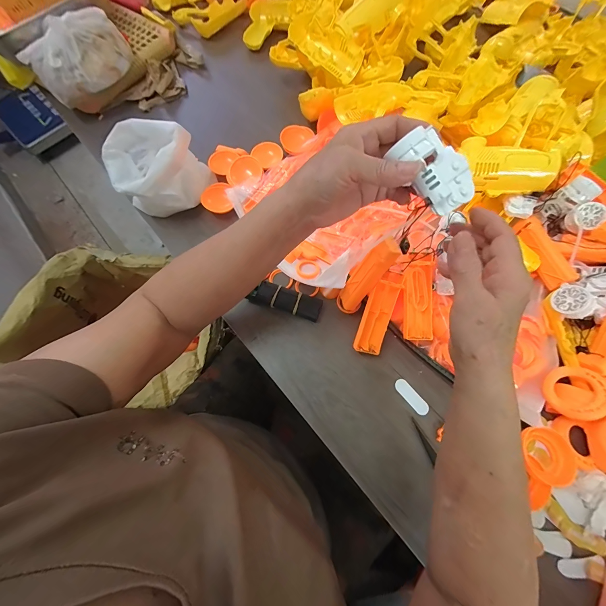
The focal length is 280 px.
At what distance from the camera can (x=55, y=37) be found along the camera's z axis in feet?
1.509

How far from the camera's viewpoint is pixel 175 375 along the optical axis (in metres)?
0.570

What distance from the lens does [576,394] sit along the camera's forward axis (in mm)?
317

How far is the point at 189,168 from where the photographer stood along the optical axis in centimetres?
42.2

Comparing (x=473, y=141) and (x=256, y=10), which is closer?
(x=473, y=141)

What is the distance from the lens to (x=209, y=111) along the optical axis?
1.907 feet

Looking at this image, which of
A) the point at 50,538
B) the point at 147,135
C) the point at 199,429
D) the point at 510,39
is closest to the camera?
the point at 50,538

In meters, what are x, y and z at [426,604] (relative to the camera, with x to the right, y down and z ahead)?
(0.100, 0.245, 0.227)

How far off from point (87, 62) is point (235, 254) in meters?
0.517

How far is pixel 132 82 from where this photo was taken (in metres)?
0.537

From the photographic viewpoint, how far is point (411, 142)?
0.690 feet

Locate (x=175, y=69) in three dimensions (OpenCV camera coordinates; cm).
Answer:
(-26.0, -47.6, 56.9)

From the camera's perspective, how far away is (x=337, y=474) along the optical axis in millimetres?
464

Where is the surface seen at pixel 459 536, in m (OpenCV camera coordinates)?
(0.122, 0.183, 0.219)

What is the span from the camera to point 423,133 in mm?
211

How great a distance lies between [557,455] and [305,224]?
0.383 meters

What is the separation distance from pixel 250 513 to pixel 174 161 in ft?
1.409

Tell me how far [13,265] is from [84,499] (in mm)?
1266

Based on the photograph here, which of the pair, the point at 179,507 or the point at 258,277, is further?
the point at 258,277

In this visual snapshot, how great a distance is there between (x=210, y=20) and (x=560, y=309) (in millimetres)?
848

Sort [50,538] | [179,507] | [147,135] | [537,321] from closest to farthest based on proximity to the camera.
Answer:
[50,538], [179,507], [537,321], [147,135]

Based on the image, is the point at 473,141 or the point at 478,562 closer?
the point at 478,562

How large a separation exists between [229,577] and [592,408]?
0.383 metres
